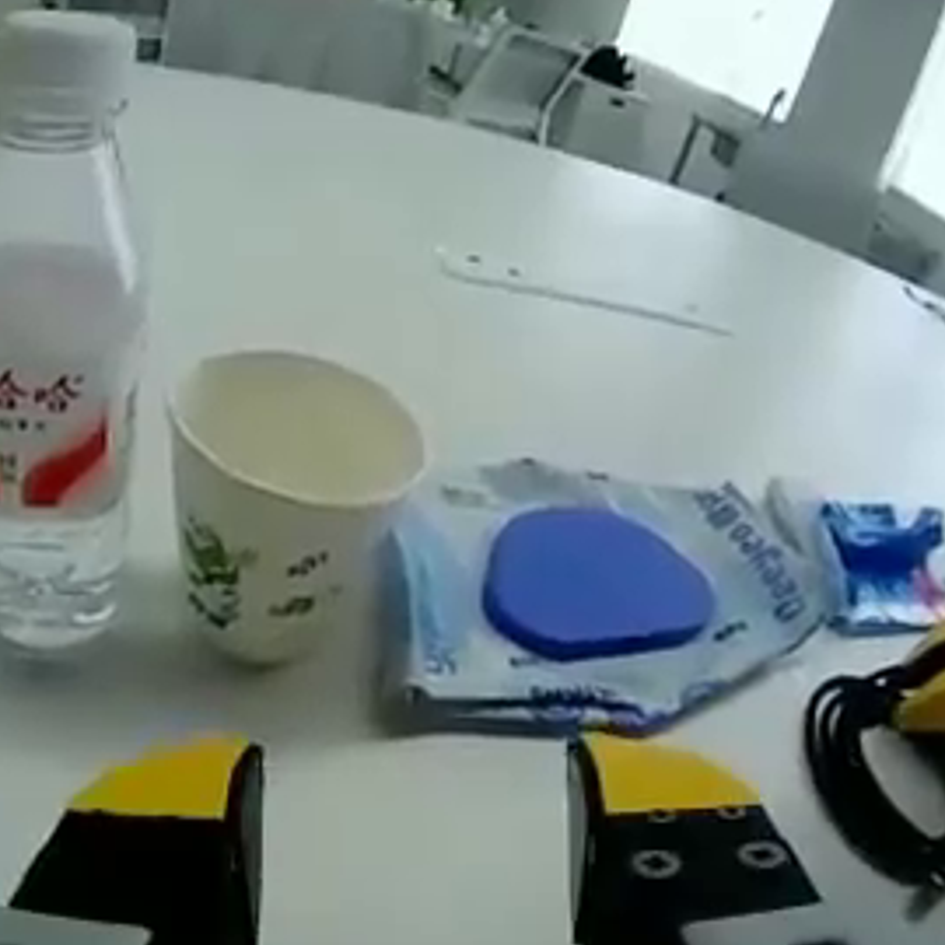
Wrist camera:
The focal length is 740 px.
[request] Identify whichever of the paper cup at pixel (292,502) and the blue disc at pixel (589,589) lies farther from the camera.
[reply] The blue disc is further.
